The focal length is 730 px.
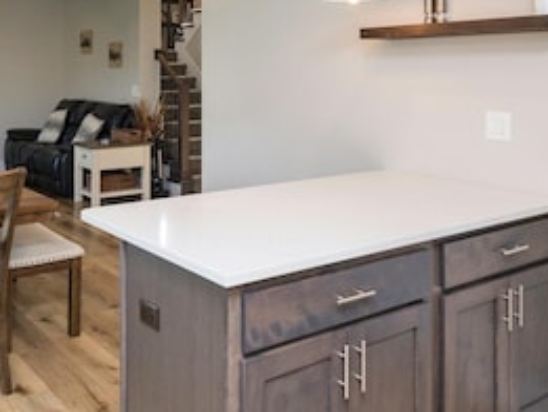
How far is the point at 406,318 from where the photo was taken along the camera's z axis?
6.84 ft

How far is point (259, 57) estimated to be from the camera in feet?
13.5

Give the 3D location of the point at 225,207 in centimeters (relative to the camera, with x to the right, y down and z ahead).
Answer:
(-16, 0, 243)

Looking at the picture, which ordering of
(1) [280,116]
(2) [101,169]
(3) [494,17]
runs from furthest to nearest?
1. (2) [101,169]
2. (1) [280,116]
3. (3) [494,17]

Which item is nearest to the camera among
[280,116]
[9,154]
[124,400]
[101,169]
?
[124,400]

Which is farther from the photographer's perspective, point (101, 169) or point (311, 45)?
point (101, 169)

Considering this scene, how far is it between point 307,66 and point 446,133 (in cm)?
100

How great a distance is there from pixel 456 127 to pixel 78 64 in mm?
7612

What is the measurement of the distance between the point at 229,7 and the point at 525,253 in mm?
2547

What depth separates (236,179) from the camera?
4.42m

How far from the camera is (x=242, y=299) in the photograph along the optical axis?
1.72 m

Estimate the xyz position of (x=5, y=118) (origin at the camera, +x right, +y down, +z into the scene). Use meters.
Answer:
(-3.55, -1.17, 9.75)

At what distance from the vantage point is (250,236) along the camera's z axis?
200cm

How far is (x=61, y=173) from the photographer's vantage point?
795 cm

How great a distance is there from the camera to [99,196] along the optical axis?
290 inches

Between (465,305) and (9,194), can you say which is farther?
(9,194)

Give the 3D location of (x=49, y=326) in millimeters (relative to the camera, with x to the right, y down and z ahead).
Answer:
(-1207, 645, 4008)

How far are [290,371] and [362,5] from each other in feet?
6.87

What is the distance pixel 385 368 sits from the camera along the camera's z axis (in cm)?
204

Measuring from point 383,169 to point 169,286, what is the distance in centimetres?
165

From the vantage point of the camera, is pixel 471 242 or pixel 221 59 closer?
pixel 471 242

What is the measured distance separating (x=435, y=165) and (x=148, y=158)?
490cm

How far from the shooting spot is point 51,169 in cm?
812
